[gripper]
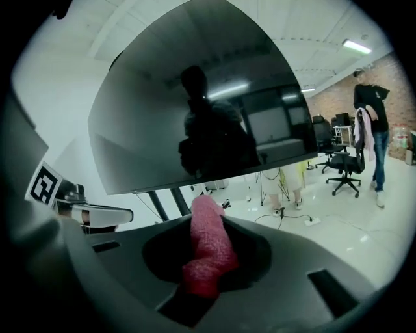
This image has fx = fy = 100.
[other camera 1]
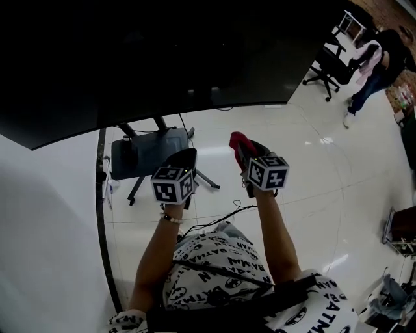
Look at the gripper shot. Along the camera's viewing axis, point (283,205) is 1179 millimetres out.
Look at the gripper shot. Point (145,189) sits 367 millimetres from the camera.
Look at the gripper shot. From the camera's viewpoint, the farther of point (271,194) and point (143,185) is point (271,194).
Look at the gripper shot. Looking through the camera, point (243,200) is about 1712 millimetres away.
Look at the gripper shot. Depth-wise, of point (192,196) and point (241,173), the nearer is point (241,173).
